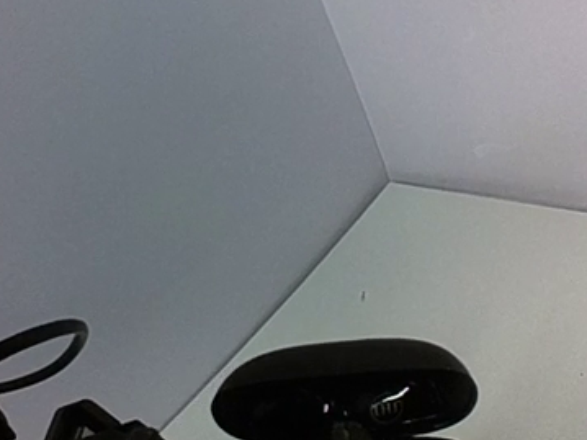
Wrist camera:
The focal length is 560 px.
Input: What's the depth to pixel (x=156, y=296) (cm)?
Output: Pixel (x=156, y=296) lies at roughly 56.1 centimeters from the camera.
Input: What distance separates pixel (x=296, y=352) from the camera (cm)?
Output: The camera is separated from pixel (x=296, y=352) by 11.6 centimeters.
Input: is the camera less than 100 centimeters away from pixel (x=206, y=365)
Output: yes
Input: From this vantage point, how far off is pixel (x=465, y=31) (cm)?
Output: Looking through the camera, pixel (x=465, y=31) is about 56.8 centimeters away.
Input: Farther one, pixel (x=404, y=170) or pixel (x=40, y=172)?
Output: Depth comparison of pixel (x=404, y=170) and pixel (x=40, y=172): the farther is pixel (x=404, y=170).
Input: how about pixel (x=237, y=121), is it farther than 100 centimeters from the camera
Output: no
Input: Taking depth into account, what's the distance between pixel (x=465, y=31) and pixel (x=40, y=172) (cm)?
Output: The straight-line distance between pixel (x=465, y=31) and pixel (x=40, y=172) is 45.4 centimeters.
